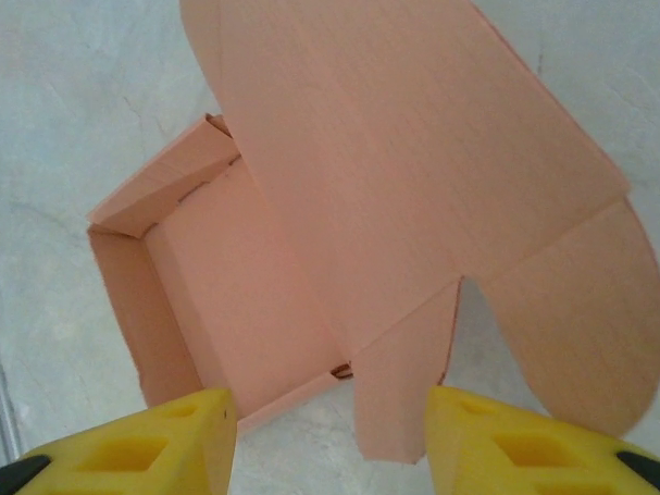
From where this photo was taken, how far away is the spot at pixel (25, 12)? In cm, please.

approx. 38.4cm

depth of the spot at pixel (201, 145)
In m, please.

approx. 0.236m

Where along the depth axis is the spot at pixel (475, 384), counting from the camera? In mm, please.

approx. 195mm

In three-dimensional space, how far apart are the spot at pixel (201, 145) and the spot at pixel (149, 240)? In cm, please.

approx. 9.0cm

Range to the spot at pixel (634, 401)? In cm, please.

approx. 6.2cm

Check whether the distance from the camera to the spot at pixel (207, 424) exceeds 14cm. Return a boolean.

false

